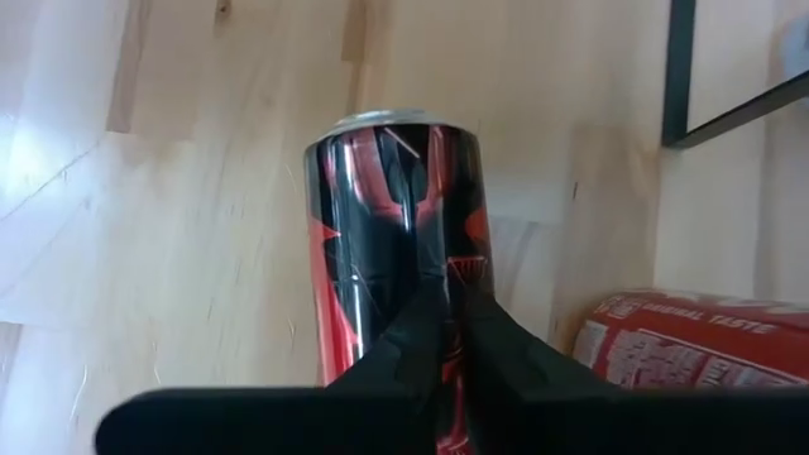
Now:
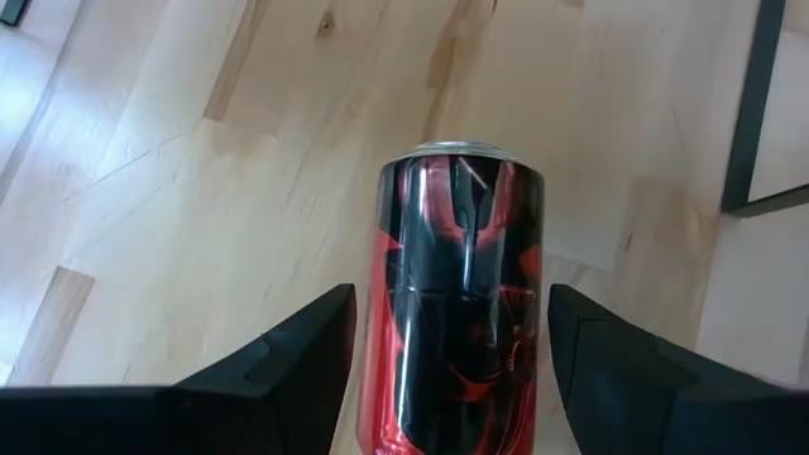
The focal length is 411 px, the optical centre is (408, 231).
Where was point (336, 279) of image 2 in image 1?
[280, 282]
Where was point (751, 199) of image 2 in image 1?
[689, 129]
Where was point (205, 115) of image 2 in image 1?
[108, 128]
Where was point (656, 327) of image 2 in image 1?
[612, 274]
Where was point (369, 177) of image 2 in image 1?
[295, 166]
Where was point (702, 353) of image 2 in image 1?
[659, 291]
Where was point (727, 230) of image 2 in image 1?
[669, 165]
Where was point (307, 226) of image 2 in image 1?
[241, 231]
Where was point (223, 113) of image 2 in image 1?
[128, 123]
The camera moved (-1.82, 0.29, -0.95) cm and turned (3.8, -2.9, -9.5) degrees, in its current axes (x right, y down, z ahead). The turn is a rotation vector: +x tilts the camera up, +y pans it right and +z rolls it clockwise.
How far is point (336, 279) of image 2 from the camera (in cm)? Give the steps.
Same point in image 1: (280, 282)
Lens distortion: small
Corrected for the turn = (280, 282) rotated by (-3.8, 2.9, 9.5) degrees = (293, 289)
Parallax in x = 293 - 336 = -43 px
Pixels from centre = 293 - 408 = -115 px
Depth = (focal length · move right - pixels from centre · move ahead) / parallax = (411 · (-1.82) - (-115) · (-0.95)) / (-43) = (-748.02 - 109.25) / (-43) = -857.27 / (-43) = 19.9 cm
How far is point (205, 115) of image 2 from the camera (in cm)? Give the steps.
Same point in image 1: (108, 128)
Lens distortion: small
Corrected for the turn = (108, 128) rotated by (-3.8, 2.9, 9.5) degrees = (161, 116)
Parallax in x = 161 - 205 = -44 px
Pixels from centre = 161 - 408 = -247 px
Depth = (focal length · move right - pixels from centre · move ahead) / parallax = (411 · (-1.82) - (-247) · (-0.95)) / (-44) = (-748.02 - 234.65) / (-44) = -982.67 / (-44) = 22.3 cm
